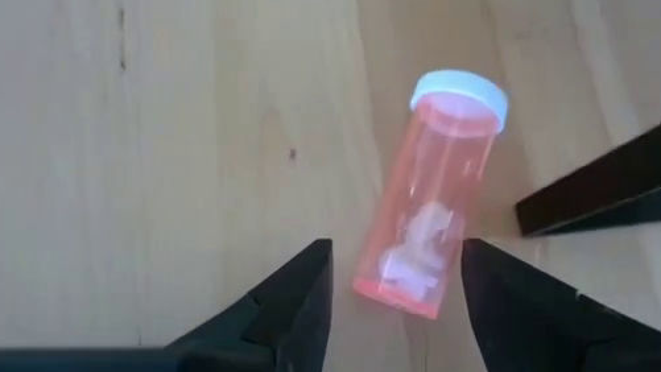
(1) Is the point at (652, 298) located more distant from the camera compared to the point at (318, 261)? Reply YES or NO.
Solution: YES.
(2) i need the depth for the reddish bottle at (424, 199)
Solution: 11.0 cm.
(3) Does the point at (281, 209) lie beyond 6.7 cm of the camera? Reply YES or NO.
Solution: YES.
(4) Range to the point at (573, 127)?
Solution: 12.9 cm.
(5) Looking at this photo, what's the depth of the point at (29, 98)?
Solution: 12.1 cm.
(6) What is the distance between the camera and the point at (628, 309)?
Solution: 11.2 cm.
